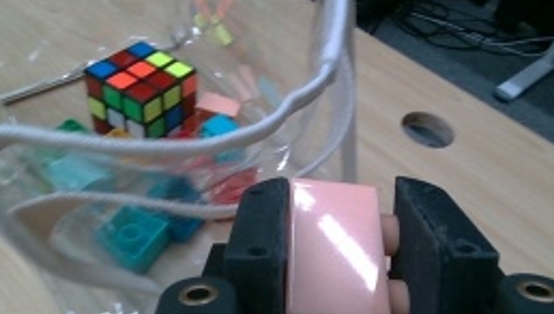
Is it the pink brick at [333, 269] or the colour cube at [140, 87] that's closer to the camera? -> Out of the pink brick at [333, 269] and the colour cube at [140, 87], closest to the camera is the pink brick.
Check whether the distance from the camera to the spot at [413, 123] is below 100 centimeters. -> Yes
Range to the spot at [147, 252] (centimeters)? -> The range from the camera to the spot at [147, 252] is 28.3 centimeters.
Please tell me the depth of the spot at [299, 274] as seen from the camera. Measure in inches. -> The camera sees the spot at [299, 274] at a depth of 3.3 inches.
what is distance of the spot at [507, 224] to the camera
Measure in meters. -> Looking through the camera, the spot at [507, 224] is about 0.351 meters away.
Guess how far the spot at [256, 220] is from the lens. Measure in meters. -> Relative to the camera, the spot at [256, 220] sits at a depth of 0.085 meters.
